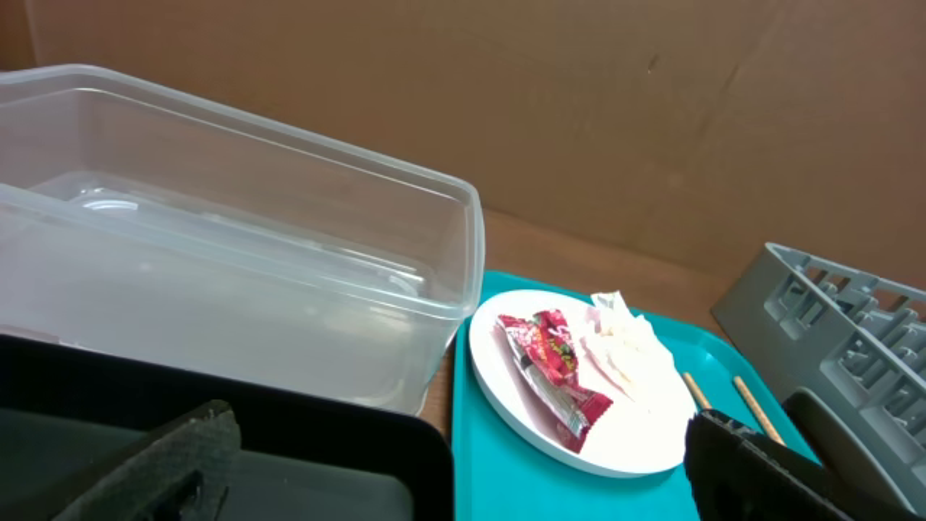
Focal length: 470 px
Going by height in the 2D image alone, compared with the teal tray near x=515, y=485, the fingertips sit higher.
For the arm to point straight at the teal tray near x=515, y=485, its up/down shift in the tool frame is 0.173 meters down.
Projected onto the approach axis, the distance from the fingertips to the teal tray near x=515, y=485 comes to 0.123 meters.
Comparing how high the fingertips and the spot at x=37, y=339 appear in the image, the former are lower.
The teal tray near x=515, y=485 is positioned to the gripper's right.
